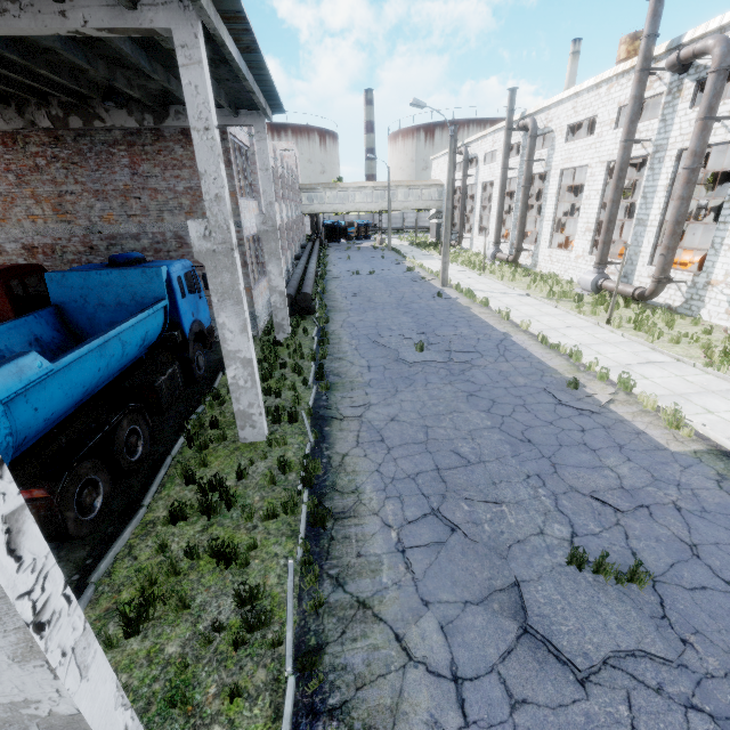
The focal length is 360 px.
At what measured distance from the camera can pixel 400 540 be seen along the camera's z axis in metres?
5.94

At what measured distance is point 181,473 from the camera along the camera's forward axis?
7449mm

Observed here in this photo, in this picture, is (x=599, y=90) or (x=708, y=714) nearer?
(x=708, y=714)

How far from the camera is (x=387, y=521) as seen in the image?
20.6ft

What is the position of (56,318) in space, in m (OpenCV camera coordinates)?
(-7.73, -1.16, 9.15)

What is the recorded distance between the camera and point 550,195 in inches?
1025

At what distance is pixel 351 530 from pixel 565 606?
10.4 feet

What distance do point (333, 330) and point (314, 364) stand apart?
12.6ft

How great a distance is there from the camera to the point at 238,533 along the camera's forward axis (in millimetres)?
6168

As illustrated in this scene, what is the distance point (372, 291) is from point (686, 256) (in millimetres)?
17134

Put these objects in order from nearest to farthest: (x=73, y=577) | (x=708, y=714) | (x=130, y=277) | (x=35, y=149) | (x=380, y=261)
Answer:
(x=708, y=714), (x=73, y=577), (x=130, y=277), (x=35, y=149), (x=380, y=261)

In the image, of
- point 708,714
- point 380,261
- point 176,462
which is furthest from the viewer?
point 380,261

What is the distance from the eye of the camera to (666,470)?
7238 mm

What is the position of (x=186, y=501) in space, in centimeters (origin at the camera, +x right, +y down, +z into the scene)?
(-321, 245, 657)

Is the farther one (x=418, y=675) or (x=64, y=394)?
(x=64, y=394)

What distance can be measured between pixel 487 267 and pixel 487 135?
15.3 metres

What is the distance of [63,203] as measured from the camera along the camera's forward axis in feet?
42.6

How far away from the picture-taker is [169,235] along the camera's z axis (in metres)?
13.7

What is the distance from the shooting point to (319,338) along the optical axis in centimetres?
1532

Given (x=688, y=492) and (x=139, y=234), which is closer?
(x=688, y=492)

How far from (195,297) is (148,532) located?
7.31 m

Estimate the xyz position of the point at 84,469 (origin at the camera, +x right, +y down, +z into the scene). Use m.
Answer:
(-4.68, 1.75, 6.11)

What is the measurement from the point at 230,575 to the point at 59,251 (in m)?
14.4
